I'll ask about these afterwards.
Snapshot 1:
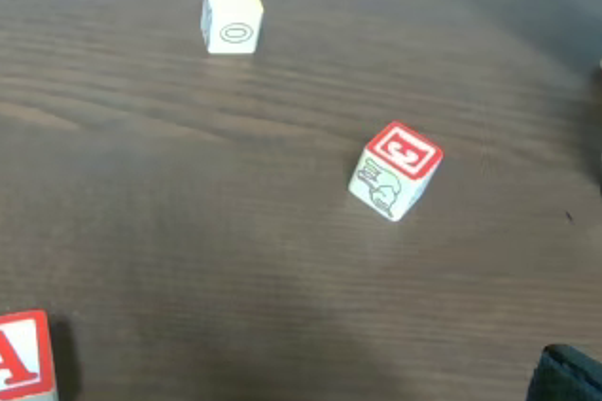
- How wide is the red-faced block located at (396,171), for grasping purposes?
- 3.3 cm
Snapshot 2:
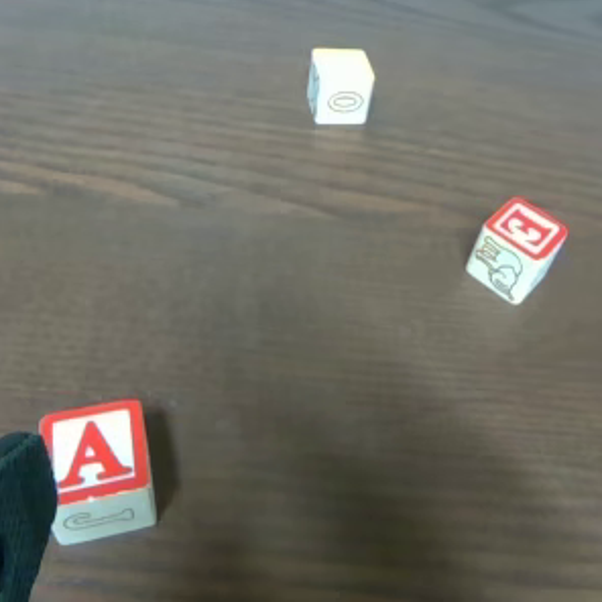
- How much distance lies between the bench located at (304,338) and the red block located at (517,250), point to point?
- 9.8 cm
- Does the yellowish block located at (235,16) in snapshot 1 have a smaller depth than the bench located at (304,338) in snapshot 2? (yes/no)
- no
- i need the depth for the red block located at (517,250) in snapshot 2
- 28.3 cm
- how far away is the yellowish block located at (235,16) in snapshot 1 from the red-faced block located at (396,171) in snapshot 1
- 13.7 cm
